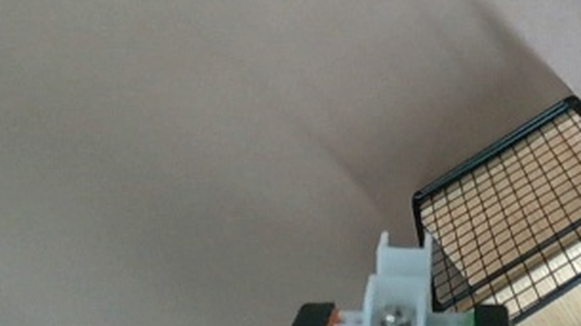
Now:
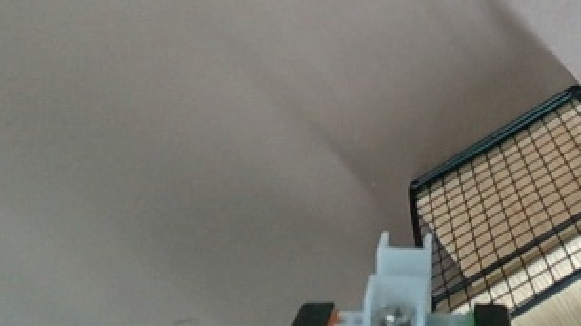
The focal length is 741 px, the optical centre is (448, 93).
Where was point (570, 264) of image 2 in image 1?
[571, 268]
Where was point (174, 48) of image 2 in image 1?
[183, 69]
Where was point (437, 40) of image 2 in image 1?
[437, 56]
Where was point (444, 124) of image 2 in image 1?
[446, 137]
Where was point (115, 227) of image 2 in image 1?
[127, 244]
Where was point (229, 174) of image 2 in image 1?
[238, 189]
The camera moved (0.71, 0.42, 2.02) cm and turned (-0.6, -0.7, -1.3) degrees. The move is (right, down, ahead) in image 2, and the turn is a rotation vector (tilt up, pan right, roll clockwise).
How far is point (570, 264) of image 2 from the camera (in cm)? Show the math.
Same point in image 1: (571, 268)
Lens distortion: small
Corrected for the turn = (571, 268) rotated by (0.6, 0.7, 1.3) degrees = (576, 263)
Parallax in x = 576 - 570 = 6 px, too small to triangulate
Depth by eye: about 41.3 cm
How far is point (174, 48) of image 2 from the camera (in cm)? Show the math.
Same point in image 1: (183, 69)
Lens distortion: small
Corrected for the turn = (183, 69) rotated by (0.6, 0.7, 1.3) degrees = (194, 55)
Parallax in x = 194 - 174 = 20 px
Pixels from centre = 194 - 448 = -254 px
Depth = (focal length * move right - pixels from centre * move ahead) / parallax = (741 * 0.71 - (-254) * 2.02) / 20 = (526.11 - (-513.08)) / 20 = 1039.19 / 20 = 52.0 cm
